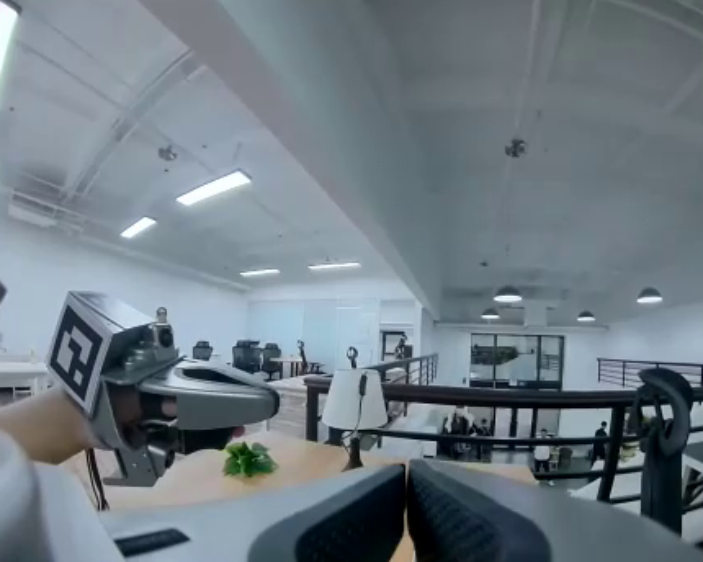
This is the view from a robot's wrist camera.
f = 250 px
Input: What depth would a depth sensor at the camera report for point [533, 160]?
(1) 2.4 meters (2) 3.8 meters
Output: 1
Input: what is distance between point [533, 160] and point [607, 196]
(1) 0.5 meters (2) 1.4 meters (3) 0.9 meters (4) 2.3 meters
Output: 2
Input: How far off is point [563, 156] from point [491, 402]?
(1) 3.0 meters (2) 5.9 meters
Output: 1
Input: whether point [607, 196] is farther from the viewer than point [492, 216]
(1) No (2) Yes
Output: 1
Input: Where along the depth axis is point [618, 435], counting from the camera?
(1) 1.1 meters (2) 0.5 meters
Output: 2
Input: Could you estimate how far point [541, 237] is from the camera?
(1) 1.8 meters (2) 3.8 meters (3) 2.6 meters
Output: 2
